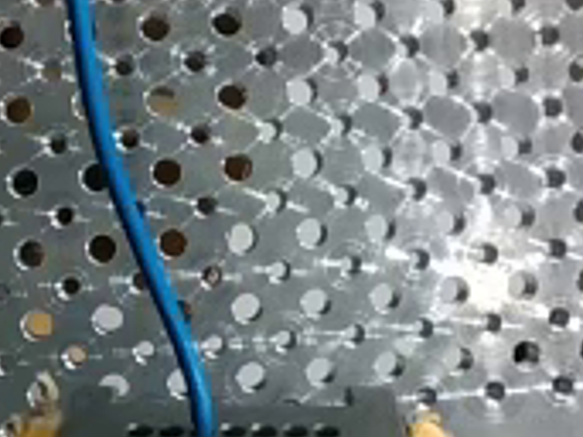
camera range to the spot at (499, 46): 30 cm.
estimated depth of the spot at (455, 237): 30 cm.
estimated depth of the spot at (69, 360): 29 cm.
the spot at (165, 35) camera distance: 29 cm.
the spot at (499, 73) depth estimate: 30 cm.
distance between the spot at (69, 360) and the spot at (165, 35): 10 cm.
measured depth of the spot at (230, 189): 29 cm.
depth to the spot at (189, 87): 29 cm.
